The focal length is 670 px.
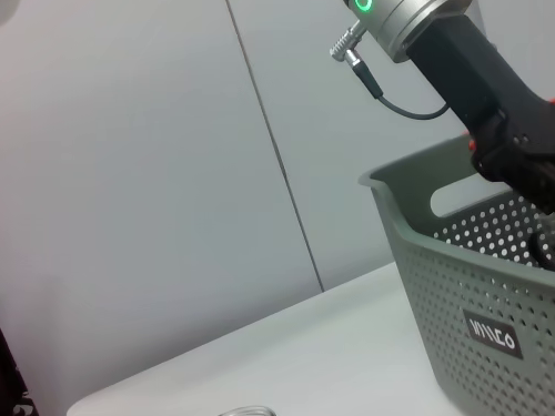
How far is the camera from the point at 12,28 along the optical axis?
81.6cm

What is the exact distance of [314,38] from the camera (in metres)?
0.900

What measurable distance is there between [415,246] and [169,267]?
0.499 metres

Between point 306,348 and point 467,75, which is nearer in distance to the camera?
point 467,75

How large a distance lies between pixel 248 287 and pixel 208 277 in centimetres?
5.7

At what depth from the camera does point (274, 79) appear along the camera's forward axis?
897 millimetres

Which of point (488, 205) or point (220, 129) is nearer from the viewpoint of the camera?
point (488, 205)

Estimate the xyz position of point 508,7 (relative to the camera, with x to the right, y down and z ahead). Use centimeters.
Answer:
(28.8, -25.0, 82.4)

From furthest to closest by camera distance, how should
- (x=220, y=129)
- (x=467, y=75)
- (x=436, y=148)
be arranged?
(x=220, y=129) → (x=436, y=148) → (x=467, y=75)

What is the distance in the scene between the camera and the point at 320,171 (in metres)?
0.931

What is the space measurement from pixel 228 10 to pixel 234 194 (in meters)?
0.240

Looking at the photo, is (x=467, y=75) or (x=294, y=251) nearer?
(x=467, y=75)

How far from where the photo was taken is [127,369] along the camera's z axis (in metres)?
0.906

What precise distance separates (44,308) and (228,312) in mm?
232

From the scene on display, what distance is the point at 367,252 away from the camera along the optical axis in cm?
96.5

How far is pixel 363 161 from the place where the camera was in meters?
0.943

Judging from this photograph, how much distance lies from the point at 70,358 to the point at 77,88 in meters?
0.345

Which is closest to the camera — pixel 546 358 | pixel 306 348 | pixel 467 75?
pixel 546 358

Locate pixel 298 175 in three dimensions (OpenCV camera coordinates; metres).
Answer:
(0.028, -0.044, 0.925)

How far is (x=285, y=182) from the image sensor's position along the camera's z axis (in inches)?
36.36

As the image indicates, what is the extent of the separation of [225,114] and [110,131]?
0.481 ft

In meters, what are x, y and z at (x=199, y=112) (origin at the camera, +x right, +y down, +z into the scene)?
(-0.102, -0.124, 0.881)

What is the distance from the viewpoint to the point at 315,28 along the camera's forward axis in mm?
898
